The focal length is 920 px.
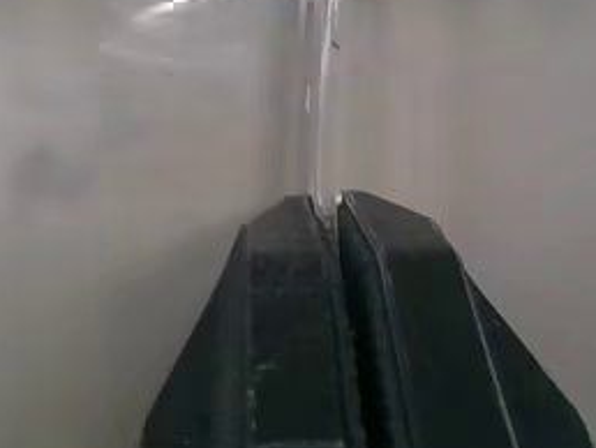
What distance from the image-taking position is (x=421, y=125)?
115 millimetres

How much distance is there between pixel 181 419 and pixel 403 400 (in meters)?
0.016

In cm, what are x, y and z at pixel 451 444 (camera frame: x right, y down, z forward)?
(1.0, 1.5, 6.2)

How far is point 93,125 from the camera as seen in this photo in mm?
106

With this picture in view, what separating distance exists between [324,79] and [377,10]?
1.4 cm

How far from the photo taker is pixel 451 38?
0.401 ft

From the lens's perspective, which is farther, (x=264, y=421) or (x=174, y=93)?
(x=174, y=93)

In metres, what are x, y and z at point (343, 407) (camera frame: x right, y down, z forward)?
(0.003, 0.013, 0.064)

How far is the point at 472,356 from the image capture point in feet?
0.226

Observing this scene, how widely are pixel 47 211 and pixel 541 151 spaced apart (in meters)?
0.061

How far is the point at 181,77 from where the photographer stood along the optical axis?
0.365ft

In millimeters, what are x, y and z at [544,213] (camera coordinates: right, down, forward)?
(30, -1, 112)

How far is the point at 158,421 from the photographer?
0.067 meters

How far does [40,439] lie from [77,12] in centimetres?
5.3

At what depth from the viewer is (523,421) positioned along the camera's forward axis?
65mm

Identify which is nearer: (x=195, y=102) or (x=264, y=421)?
(x=264, y=421)

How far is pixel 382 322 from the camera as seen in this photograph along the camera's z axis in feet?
0.233

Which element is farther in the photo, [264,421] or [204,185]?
[204,185]

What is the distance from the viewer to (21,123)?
0.105 m

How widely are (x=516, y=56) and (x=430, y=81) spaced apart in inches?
0.54

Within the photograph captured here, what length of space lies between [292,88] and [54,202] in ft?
0.107
